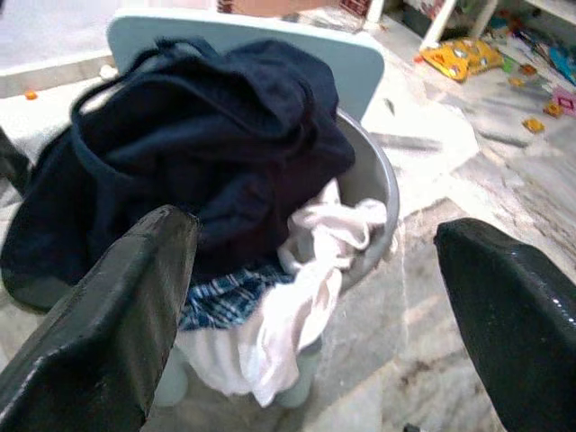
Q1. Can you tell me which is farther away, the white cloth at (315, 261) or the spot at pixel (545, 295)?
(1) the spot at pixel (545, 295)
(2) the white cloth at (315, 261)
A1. (2) the white cloth at (315, 261)

